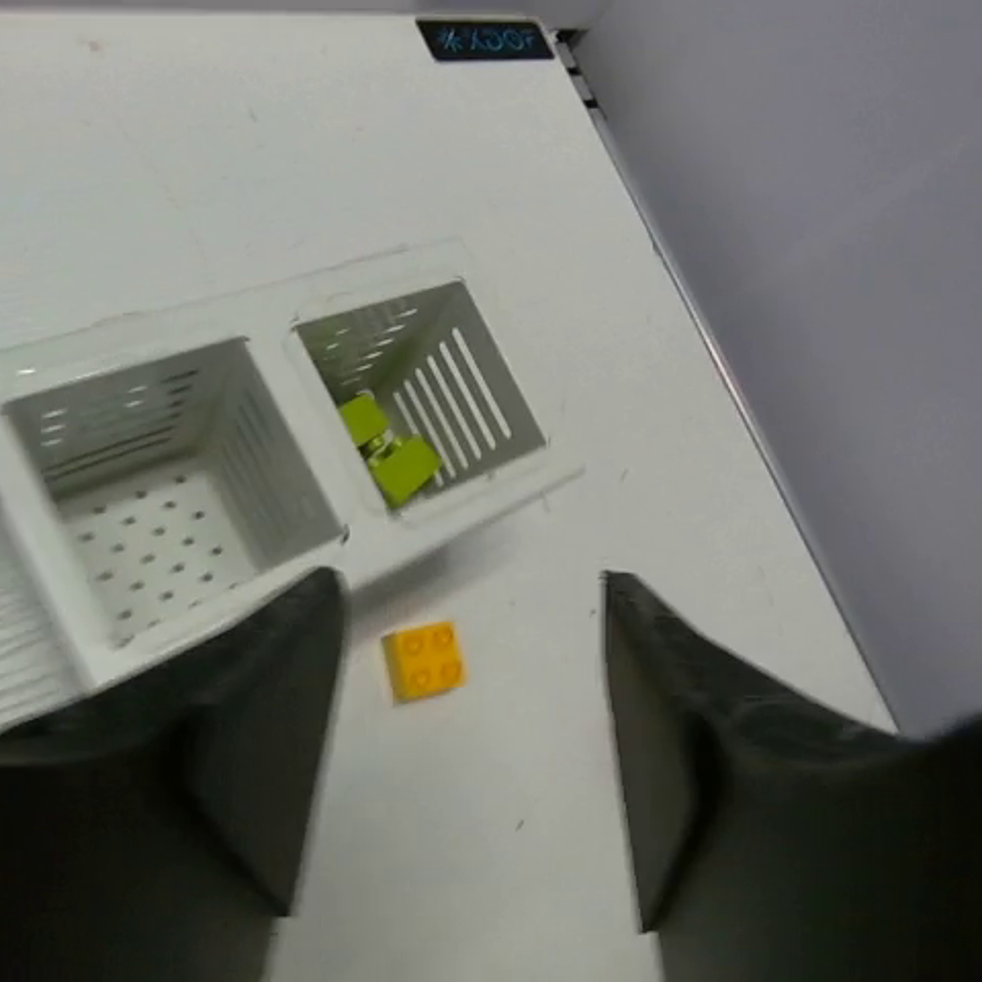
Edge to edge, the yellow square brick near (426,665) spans 3.4 cm.
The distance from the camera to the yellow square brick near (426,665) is 37.7 cm.
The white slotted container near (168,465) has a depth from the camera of 34.2 cm.
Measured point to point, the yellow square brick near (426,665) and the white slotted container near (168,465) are 14.6 cm apart.
